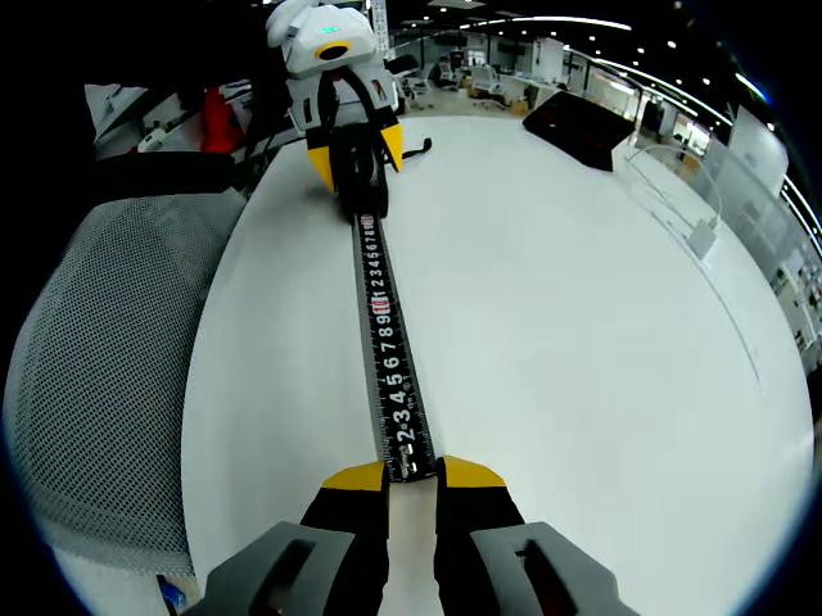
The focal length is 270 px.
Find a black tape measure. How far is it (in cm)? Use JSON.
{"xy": [398, 410], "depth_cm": 13.3}
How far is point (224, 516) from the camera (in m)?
0.106
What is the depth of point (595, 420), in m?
0.126
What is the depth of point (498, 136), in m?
0.374
